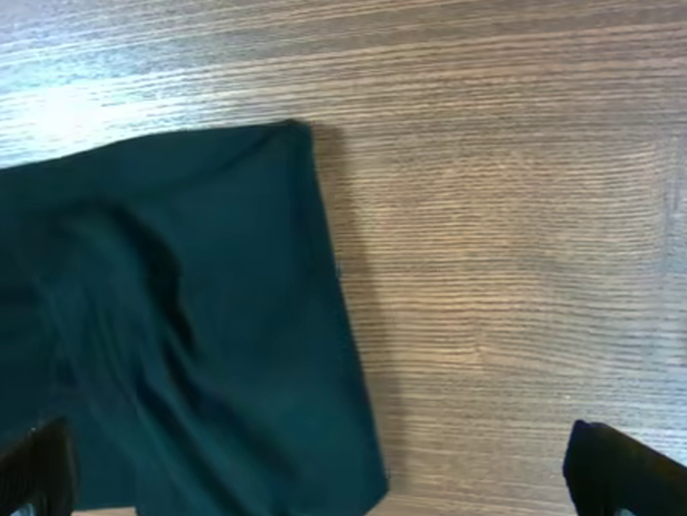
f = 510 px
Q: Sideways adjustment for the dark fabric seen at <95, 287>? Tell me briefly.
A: Just about 12.1 cm left.
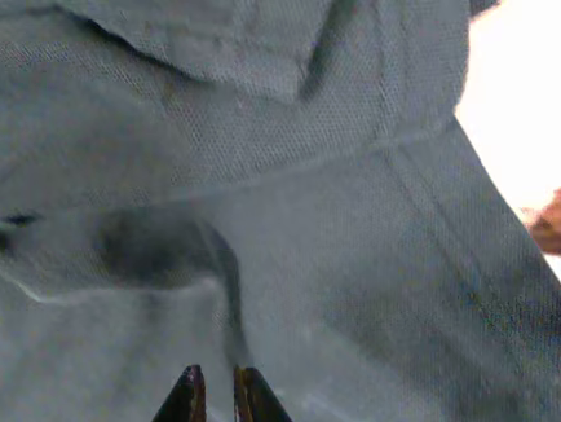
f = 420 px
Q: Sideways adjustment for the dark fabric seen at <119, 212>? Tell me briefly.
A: Just about 3.5 cm left.
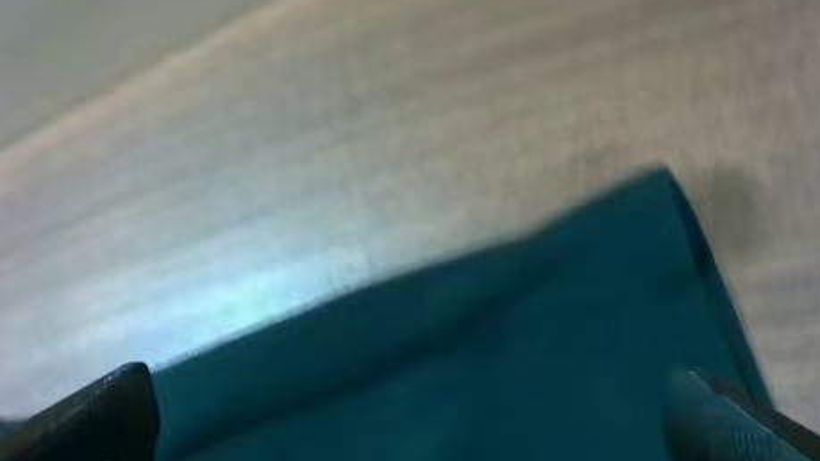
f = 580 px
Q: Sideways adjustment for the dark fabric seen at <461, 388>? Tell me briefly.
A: Just about 1.5 cm right.
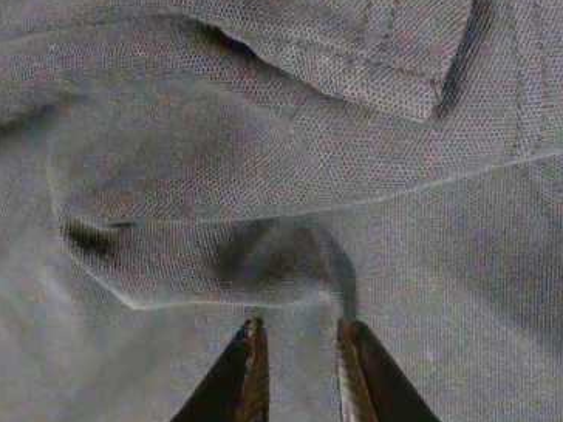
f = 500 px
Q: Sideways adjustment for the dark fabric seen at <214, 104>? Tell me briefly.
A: Just about 2.6 cm left.
